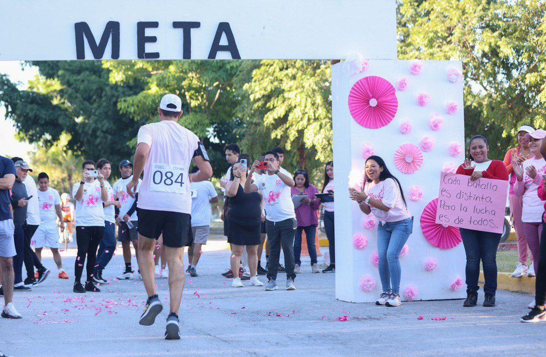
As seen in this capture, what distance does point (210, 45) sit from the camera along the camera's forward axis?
1605 centimetres

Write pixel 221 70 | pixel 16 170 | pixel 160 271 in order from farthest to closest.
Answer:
pixel 221 70, pixel 160 271, pixel 16 170

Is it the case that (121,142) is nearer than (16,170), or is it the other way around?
(16,170)

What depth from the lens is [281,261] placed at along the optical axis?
97.0ft

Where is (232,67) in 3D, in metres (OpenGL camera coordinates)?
(-1.71, 4.75, -58.41)

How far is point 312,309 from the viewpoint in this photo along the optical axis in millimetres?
15273

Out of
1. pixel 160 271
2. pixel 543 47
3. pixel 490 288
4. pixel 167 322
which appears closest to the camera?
pixel 167 322

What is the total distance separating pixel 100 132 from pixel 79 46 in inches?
1991

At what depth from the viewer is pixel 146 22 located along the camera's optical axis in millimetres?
15914

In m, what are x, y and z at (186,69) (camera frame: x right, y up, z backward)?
(-3.68, 4.62, -58.22)

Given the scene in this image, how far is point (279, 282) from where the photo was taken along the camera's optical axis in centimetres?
2139

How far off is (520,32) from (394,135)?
79.3 ft

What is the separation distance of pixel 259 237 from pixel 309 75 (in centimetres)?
2722

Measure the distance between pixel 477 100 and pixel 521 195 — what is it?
26.8 m

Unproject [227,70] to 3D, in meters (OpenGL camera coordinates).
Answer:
(-1.97, 4.68, -59.44)

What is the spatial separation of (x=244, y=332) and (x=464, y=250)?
530 centimetres

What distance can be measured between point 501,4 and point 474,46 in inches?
61.0

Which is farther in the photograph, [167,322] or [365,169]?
[365,169]

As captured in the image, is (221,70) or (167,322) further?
(221,70)

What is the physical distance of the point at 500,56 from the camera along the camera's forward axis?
39.6 m

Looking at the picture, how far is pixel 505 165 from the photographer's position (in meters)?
16.6

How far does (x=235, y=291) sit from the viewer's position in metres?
19.2

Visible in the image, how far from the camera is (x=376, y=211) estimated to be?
51.5ft
